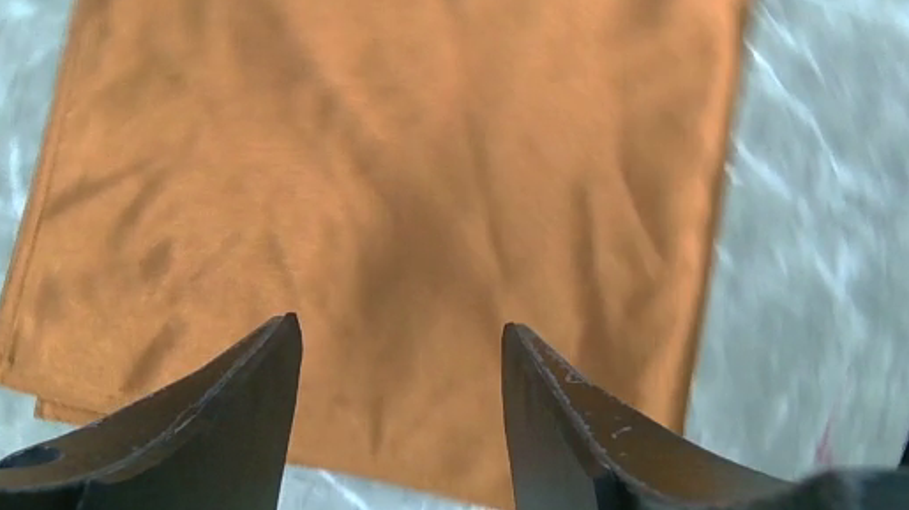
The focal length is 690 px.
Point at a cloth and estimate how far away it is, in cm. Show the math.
Position in the image: (396, 85)
Edges: (58, 81), (715, 215)
Size in pixels = sqrt((715 - 58)**2 + (215 - 81)**2) = 671 px
True size ~ 25.5 cm
Distance from the camera = focal length * true size / size in pixels = 690 * 25.5 / 671 = 26.2 cm
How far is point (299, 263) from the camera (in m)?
0.26
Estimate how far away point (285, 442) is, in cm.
13.6
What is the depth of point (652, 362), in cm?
26.0
